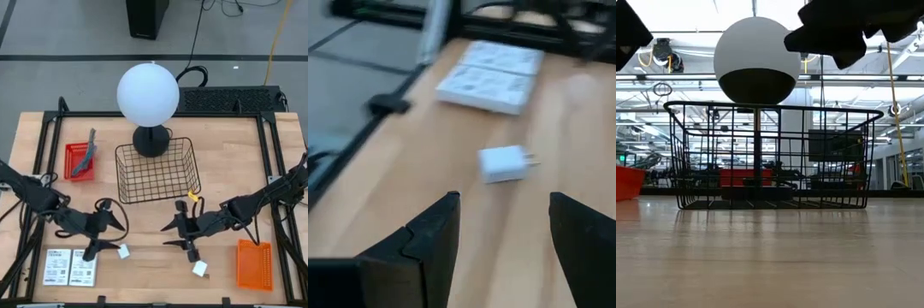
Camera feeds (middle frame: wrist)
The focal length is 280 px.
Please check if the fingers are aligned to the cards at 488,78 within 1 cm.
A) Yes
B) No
B)
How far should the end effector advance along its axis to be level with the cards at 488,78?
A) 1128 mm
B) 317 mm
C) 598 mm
B)
